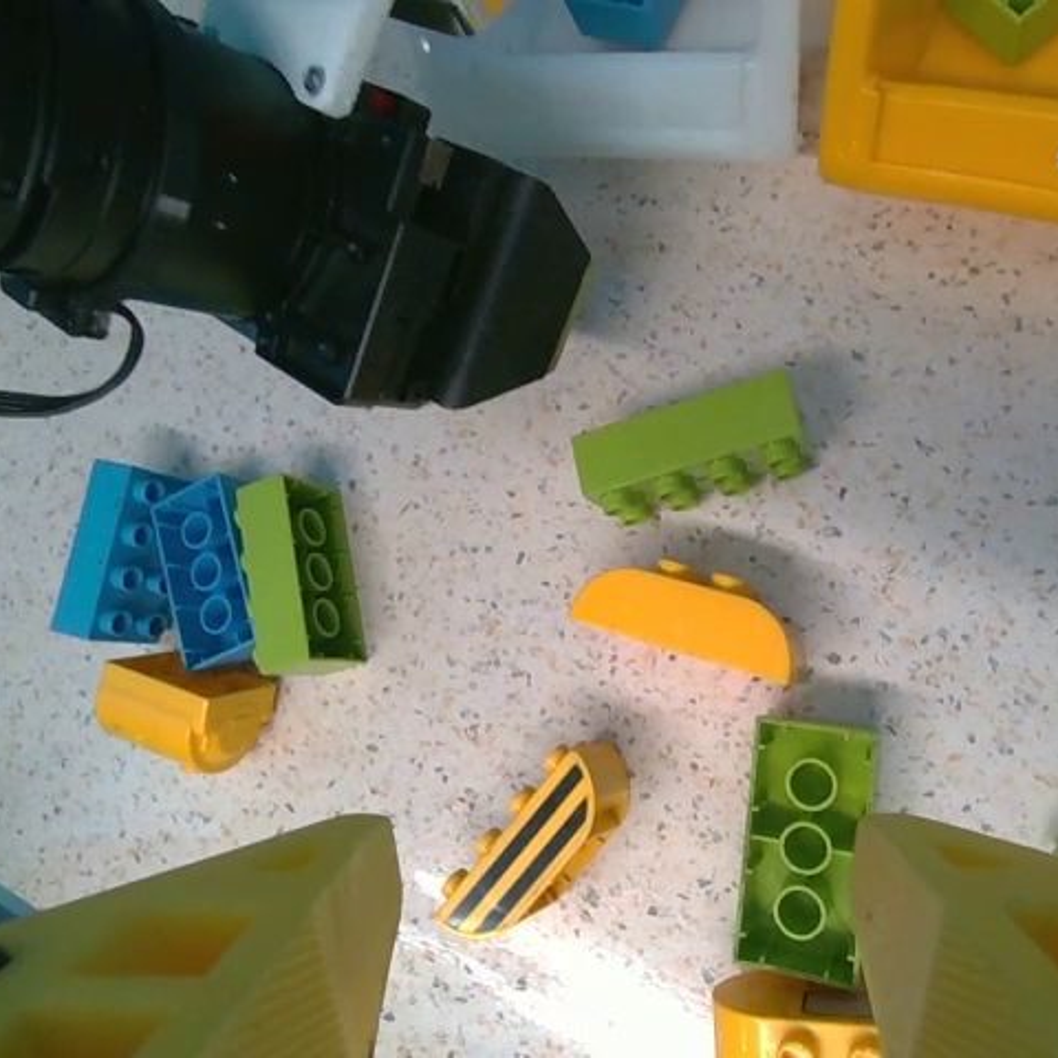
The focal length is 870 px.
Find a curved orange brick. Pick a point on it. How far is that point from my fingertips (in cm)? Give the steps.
Where the fingertips would meet: pixel (624, 858), depth ≈ 9.3 cm
Curved orange brick: pixel (686, 622), depth ≈ 23.0 cm
Forward = object depth − fingertip depth = 23.0 − 9.3 = 13.7 cm
Right of the fingertips ≈ 1.9 cm
Down from the fingertips ≈ -1.2 cm
Total distance = √(forward² + right² + down²) = √(13.7² + 1.9² + (-1.2)²) = 13.9 cm
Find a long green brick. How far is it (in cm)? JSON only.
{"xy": [693, 439], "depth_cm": 23.8}
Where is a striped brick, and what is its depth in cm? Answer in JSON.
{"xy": [538, 838], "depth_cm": 23.4}
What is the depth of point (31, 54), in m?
0.14
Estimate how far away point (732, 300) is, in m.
0.27
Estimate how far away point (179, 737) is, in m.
0.28
